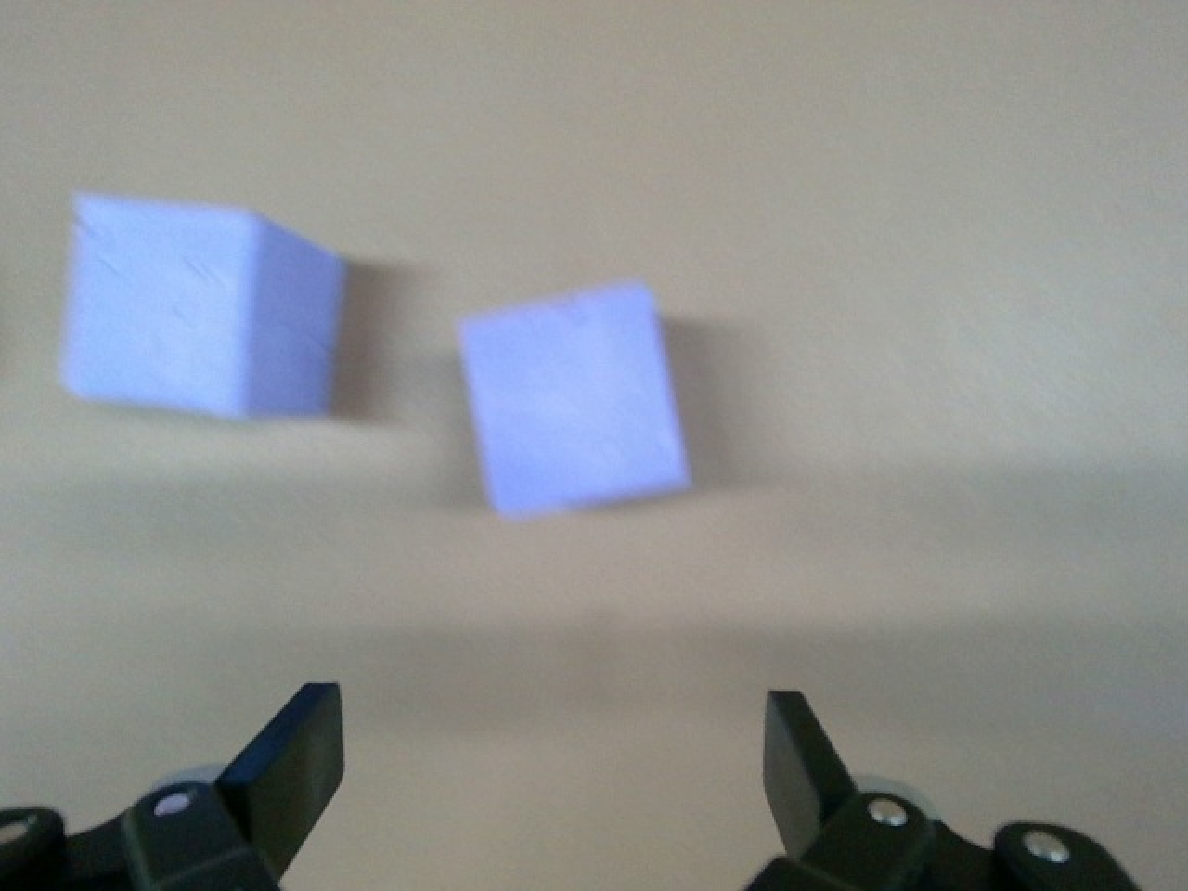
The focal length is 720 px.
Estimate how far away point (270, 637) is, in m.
0.281
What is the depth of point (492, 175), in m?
0.270
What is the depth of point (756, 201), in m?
0.263
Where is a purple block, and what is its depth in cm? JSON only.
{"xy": [205, 307], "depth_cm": 21.9}
